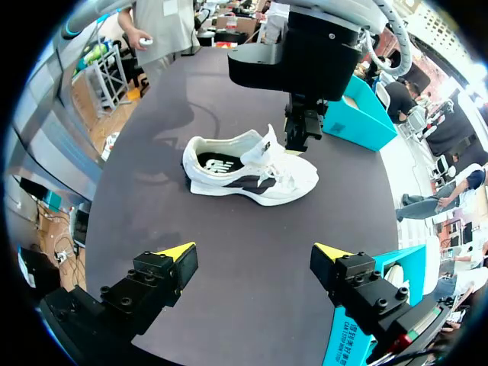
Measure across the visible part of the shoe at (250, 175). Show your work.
True size ≈ 13.7 cm
Edge pixels: (244, 133), (255, 200)
Size in the image = √((255 − 244)² + (200 − 133)²) = 68 px
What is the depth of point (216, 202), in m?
0.330
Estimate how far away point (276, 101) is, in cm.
49.6
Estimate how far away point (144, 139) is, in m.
0.347
